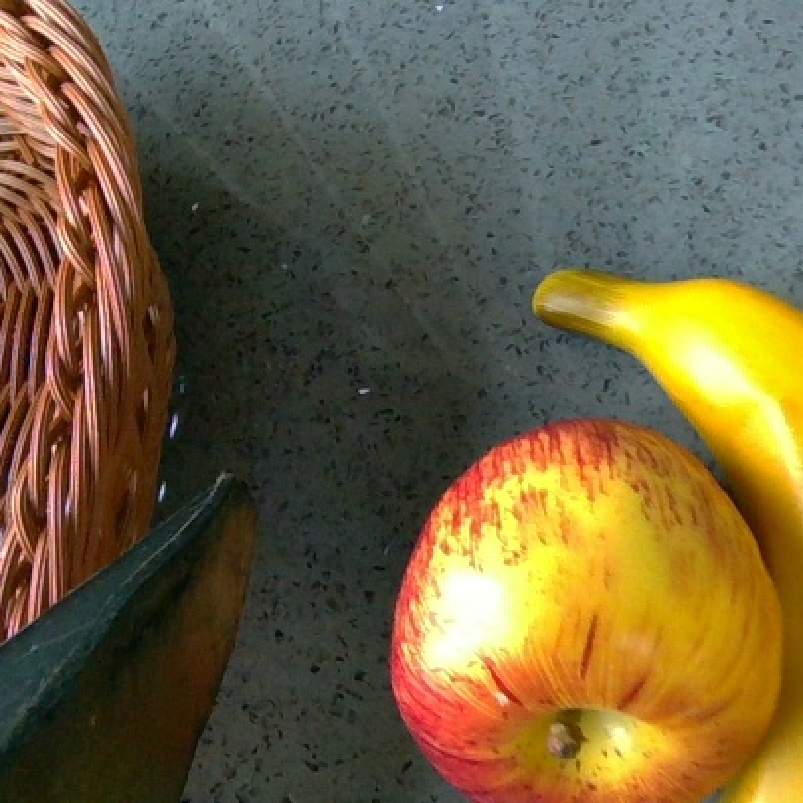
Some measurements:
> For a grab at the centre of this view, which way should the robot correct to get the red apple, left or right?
Right.
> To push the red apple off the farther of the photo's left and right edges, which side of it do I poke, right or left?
Right.
